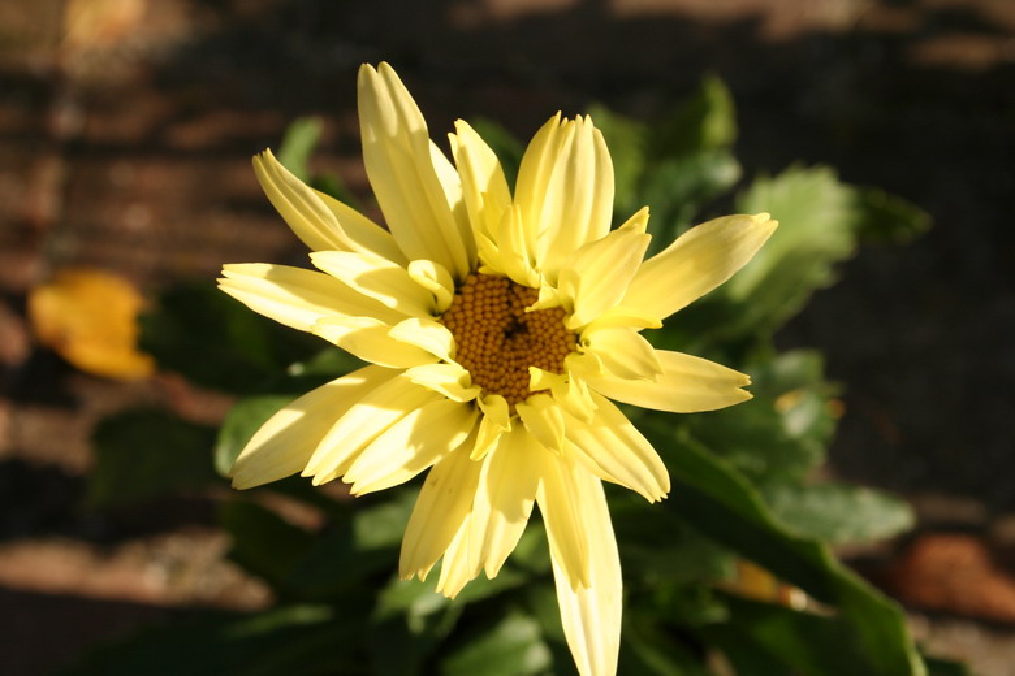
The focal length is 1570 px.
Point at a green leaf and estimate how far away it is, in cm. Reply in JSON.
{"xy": [785, 553], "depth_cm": 27.7}
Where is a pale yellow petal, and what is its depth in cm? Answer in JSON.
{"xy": [410, 173], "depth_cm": 23.9}
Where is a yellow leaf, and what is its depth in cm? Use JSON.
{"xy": [91, 323], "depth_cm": 40.8}
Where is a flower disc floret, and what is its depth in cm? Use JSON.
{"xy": [505, 334], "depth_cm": 24.4}
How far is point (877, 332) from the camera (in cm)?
41.9
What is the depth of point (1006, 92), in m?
0.43
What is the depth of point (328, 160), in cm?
42.8
